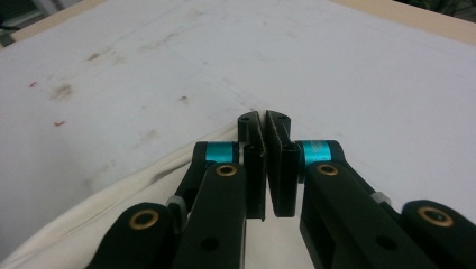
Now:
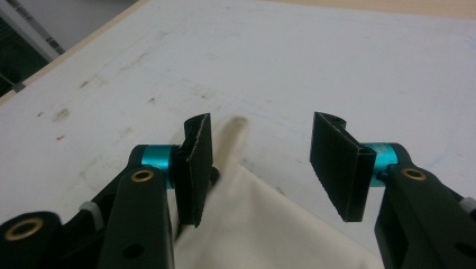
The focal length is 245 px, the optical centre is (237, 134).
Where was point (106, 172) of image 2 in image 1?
[120, 187]
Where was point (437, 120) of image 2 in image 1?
out of view
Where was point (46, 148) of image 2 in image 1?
[40, 134]
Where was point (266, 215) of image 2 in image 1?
out of view
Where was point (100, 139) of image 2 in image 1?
[113, 138]
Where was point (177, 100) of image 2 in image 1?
[218, 106]
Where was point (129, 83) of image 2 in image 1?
[153, 69]
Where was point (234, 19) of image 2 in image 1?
[287, 15]
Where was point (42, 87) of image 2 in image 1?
[37, 49]
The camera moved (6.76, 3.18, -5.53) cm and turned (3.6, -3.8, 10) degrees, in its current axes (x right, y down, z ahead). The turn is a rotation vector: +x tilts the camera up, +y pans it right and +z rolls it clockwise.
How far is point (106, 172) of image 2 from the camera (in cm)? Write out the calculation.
Same point in image 1: (120, 187)
Lens distortion: small
Corrected for the turn = (120, 187) rotated by (-3.6, 3.8, -10) degrees = (149, 220)
Parallax in y = 220 - 172 = 48 px
Pixels from centre = 220 - 134 = 86 px
Depth = (focal length · move down - pixels from centre · move ahead) / parallax = (245 · 3.18 - 86 · (-5.53)) / 48 = (779.1 - (-475.58)) / 48 = 1254.68 / 48 = 26.1 cm
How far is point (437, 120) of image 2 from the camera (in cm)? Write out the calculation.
Same point in image 1: out of view, so can't triangulate
Estimated depth ≈ 19.2 cm
